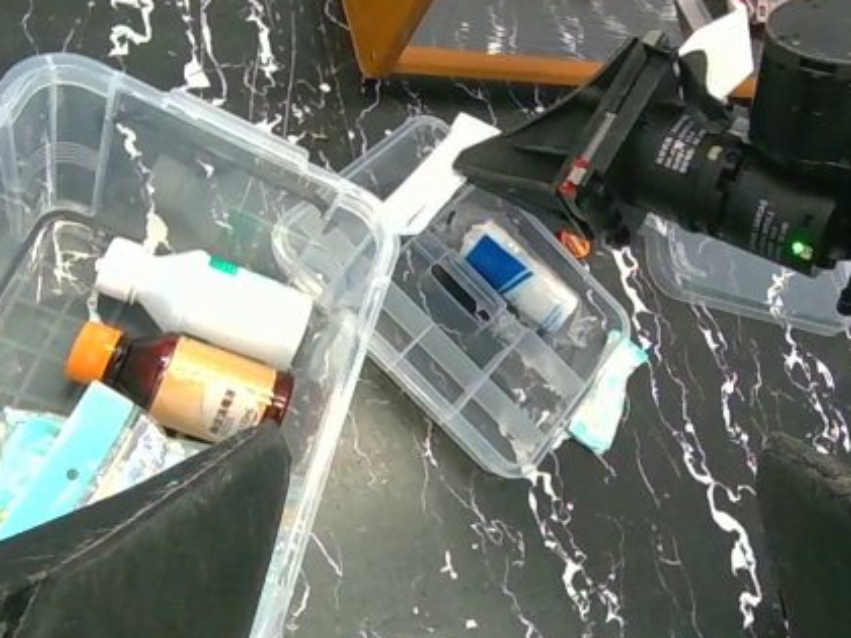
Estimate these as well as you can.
Suppose the image is rotated 180 degrees. Which of the white bottle at pixel (191, 292) or the orange-capped brown bottle at pixel (201, 389) would end up nearer the bottom edge?
The white bottle

A scan reads the image's pixels row by row starting from the top. Which does it reach first, the white bottle at pixel (191, 292) or the orange-capped brown bottle at pixel (201, 389)?
The white bottle

